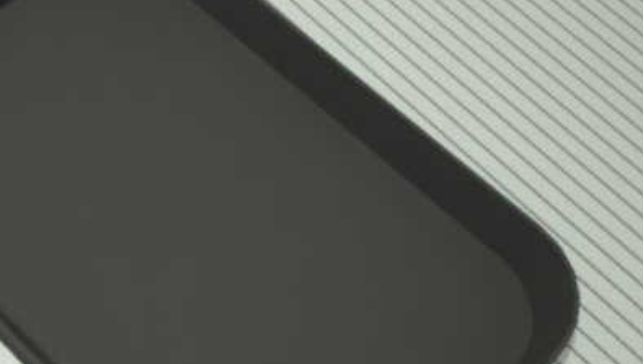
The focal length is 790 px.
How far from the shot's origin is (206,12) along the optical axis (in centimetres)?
40.7

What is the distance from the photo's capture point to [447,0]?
45.2cm

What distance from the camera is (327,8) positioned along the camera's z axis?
430 millimetres

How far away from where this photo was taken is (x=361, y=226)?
37.6 cm

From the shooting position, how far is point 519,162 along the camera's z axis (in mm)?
417

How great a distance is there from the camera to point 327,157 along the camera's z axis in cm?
38.7

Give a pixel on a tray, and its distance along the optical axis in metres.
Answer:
(206, 242), 0.352 metres

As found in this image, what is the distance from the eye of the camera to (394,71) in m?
0.423

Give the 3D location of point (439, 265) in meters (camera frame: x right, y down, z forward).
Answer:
(0.053, 0.039, 0.377)

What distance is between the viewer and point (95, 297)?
0.328 metres
